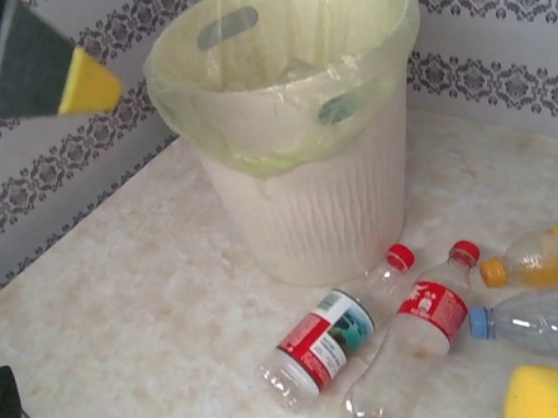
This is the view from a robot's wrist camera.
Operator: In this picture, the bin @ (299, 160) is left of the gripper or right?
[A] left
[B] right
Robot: [B]
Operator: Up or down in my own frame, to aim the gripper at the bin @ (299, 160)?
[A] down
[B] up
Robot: [A]
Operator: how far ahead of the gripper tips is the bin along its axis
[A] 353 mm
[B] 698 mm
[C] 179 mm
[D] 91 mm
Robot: [A]
